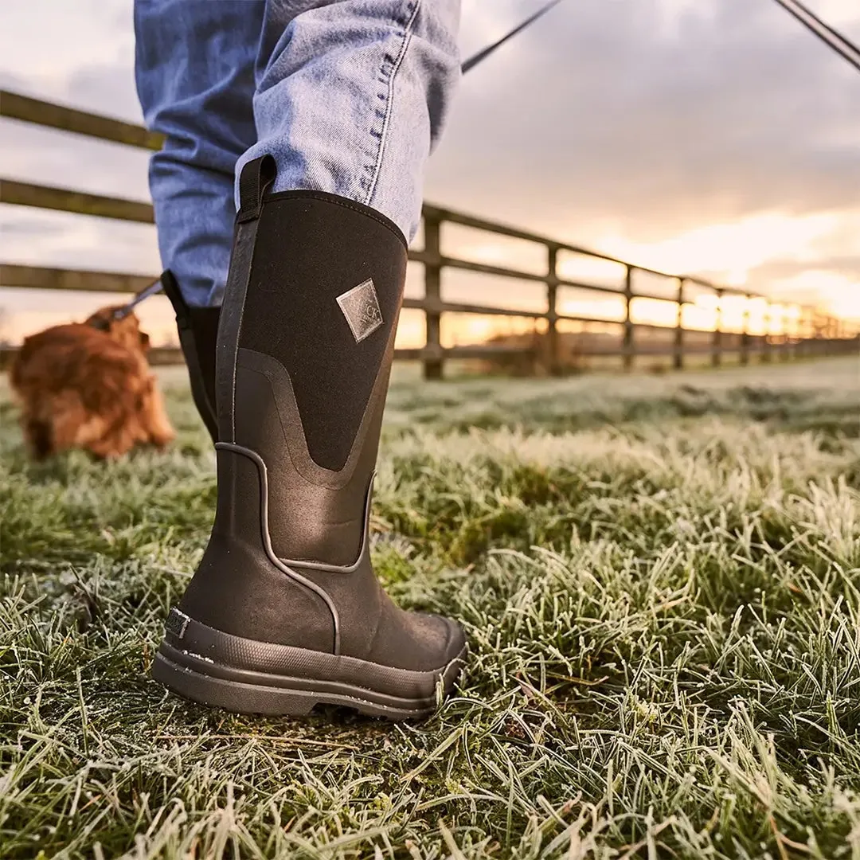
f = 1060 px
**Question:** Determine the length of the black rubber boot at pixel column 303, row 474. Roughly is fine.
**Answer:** 0.39 meters.

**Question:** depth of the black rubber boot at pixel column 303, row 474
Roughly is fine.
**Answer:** 0.79 meters.

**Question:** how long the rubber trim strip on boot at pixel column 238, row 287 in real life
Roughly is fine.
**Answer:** 0.21 meters.

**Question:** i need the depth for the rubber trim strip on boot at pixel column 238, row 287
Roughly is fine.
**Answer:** 0.79 meters.

